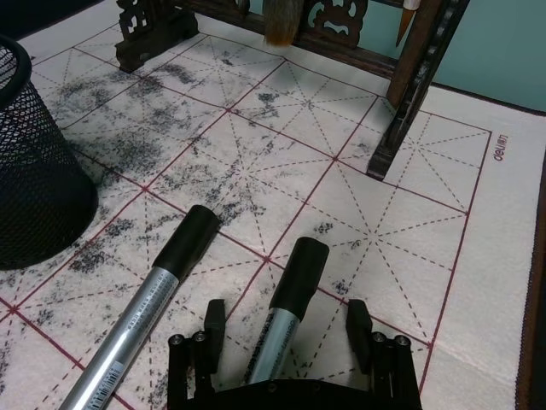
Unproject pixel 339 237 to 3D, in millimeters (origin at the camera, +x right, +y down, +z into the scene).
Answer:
(42, 21, 217)

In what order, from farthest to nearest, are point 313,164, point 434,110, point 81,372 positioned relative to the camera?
point 434,110 → point 313,164 → point 81,372

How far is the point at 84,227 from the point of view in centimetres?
21.4

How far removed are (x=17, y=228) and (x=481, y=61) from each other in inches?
15.11

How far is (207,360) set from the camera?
0.136 metres

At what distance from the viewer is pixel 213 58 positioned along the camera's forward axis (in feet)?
1.120

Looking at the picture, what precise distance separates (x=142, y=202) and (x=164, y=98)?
0.118 metres

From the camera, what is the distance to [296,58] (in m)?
0.347

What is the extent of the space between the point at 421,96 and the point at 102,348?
243 millimetres

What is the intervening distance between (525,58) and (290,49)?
0.217 metres

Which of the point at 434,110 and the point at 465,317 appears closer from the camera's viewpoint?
the point at 465,317

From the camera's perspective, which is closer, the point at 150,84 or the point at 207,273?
the point at 207,273

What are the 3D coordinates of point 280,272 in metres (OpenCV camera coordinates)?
(0.004, 0.040, 0.202)

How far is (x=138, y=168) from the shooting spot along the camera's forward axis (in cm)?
24.8

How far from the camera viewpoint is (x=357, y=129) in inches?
11.12

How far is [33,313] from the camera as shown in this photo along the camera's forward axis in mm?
181

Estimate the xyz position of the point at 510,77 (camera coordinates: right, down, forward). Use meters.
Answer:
(0.218, -0.118, 0.305)

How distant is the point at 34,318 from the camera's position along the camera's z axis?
0.180 meters

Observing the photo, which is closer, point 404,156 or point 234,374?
point 234,374

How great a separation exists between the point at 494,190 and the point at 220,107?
8.93 inches

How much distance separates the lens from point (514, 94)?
12.28 inches

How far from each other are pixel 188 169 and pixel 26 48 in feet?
0.832

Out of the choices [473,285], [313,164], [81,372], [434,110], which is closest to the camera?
[81,372]
